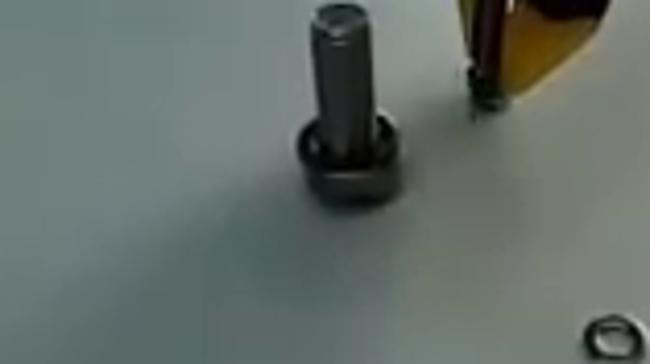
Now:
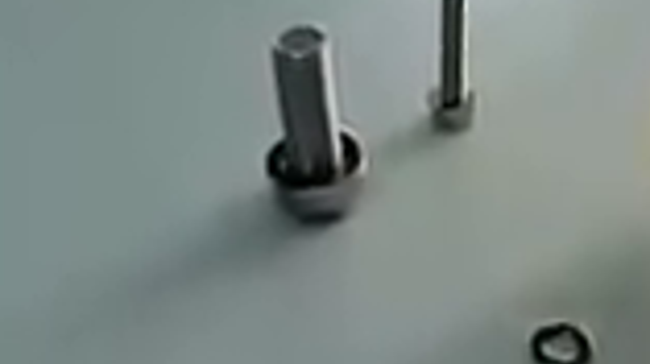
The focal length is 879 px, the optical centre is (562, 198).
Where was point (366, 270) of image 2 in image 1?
[406, 258]
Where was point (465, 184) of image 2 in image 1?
[509, 167]
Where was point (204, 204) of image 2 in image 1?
[224, 186]
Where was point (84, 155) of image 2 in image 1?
[97, 135]
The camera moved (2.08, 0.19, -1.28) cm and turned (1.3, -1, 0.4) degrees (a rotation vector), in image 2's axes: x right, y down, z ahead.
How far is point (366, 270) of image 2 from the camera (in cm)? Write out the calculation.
Same point in image 1: (406, 258)
Lens distortion: small
Without the rotation = (406, 258) rotated by (-1.3, 1, -0.4) degrees = (422, 279)
Parallax in x = 422 - 366 = 56 px
Pixels from centre = 422 - 562 = -140 px
Depth = (focal length * move right - pixels from centre * move ahead) / parallax = (879 * 2.08 - (-140) * (-1.28)) / 56 = (1828.32 - 179.2) / 56 = 1649.12 / 56 = 29.4 cm
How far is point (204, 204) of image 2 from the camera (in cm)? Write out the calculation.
Same point in image 1: (224, 186)
Lens distortion: too large to triangulate
Depth by eye ≈ 30.9 cm
